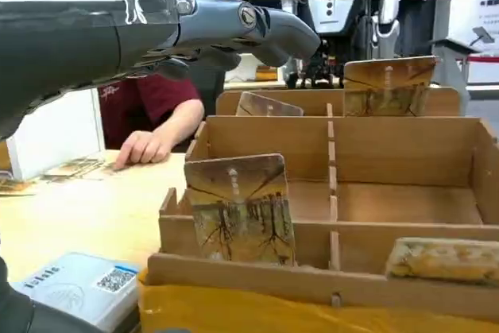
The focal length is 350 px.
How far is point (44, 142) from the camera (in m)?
0.571
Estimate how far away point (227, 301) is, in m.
0.165
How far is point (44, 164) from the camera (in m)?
0.569
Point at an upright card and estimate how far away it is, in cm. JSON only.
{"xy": [241, 209], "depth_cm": 18.0}
